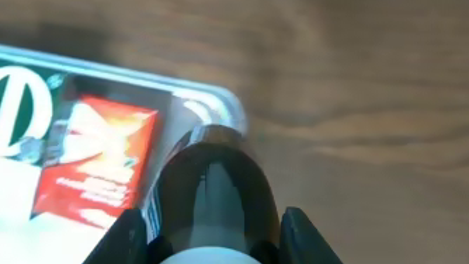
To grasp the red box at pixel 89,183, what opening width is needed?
2.3 inches

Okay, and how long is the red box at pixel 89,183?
3.3 inches

